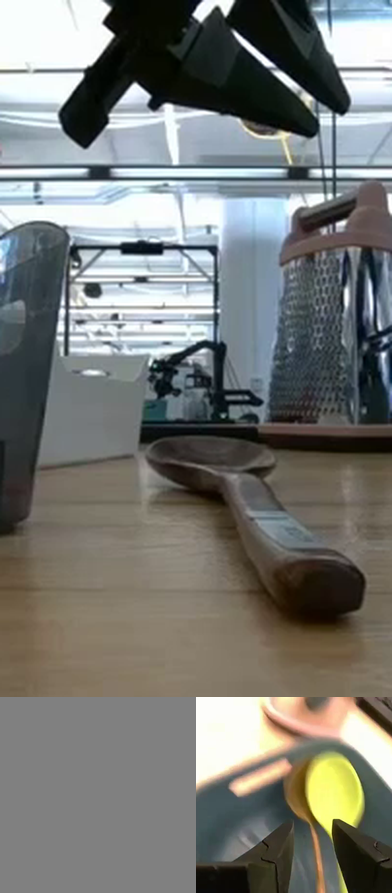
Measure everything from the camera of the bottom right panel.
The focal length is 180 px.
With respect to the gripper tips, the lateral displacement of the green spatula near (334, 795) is 2.1cm right.
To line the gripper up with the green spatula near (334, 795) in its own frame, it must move 0.5cm up.
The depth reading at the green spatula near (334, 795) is 14.5cm.
